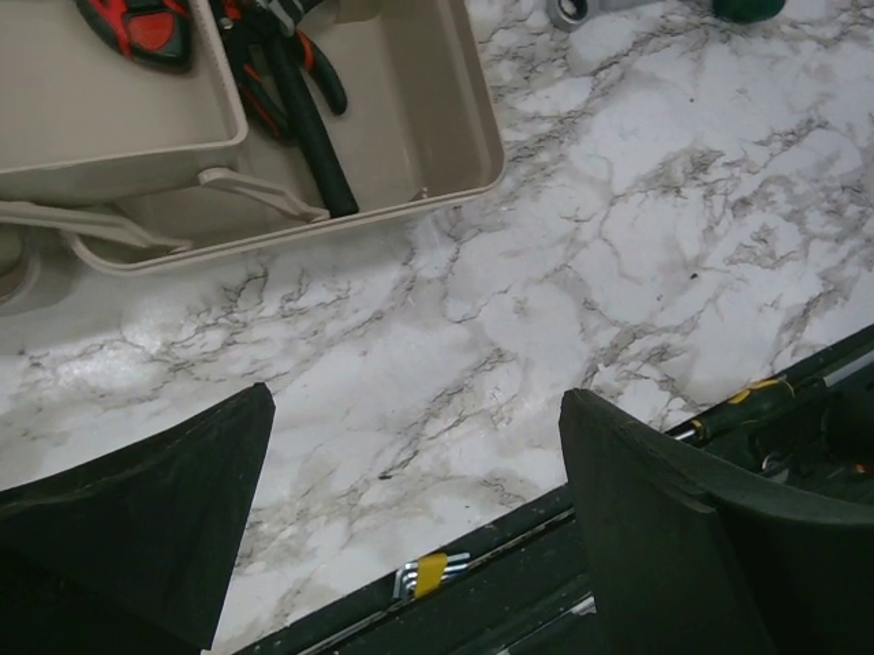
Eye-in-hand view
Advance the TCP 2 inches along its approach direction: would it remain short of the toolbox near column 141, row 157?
yes
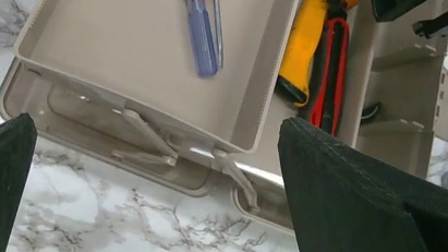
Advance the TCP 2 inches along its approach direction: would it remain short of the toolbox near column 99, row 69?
yes
